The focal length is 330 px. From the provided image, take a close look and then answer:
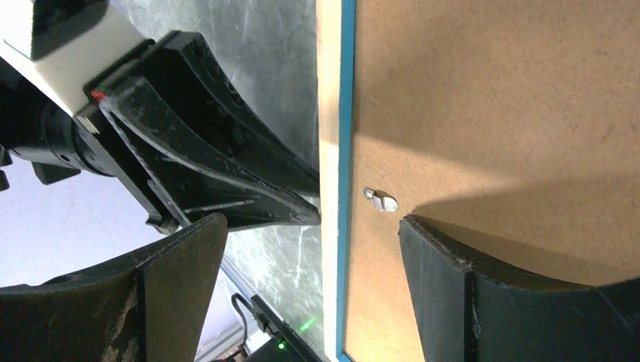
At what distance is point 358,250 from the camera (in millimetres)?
196

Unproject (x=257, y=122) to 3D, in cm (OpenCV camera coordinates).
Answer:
(-4.0, -3.3, 19.2)

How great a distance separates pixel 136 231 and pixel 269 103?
0.446 m

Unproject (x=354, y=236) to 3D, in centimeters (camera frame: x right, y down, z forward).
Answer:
(1.7, 3.3, 19.2)

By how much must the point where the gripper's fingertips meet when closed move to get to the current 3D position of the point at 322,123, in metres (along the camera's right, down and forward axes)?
(0.004, -0.046, 0.008)

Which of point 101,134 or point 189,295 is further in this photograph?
point 101,134

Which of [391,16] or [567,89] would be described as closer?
[567,89]

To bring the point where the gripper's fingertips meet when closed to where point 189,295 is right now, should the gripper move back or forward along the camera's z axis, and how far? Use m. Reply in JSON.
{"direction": "back", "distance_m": 0.041}

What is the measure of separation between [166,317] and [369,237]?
0.113 meters

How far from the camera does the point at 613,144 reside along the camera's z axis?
0.266ft

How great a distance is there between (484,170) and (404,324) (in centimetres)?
12.2

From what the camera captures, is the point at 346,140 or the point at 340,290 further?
the point at 340,290

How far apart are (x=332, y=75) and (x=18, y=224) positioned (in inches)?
20.63

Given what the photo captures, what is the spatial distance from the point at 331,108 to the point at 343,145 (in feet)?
0.063

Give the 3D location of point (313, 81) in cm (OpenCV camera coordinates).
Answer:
(-0.7, -5.4, 18.0)

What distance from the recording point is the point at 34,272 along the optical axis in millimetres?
468

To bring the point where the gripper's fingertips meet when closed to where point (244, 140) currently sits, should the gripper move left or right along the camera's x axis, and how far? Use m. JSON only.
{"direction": "left", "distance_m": 0.042}

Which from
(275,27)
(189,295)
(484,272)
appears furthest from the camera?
(275,27)

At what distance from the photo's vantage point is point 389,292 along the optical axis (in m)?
0.190

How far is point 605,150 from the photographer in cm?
8.3

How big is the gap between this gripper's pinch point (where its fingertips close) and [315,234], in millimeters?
113

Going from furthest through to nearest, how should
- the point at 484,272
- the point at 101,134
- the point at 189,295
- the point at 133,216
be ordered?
the point at 133,216
the point at 101,134
the point at 189,295
the point at 484,272

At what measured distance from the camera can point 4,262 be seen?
1.449 feet

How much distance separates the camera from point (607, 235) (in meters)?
0.092

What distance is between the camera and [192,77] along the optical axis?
6.79 inches

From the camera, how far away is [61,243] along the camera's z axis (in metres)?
0.478

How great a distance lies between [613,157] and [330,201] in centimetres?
12.3
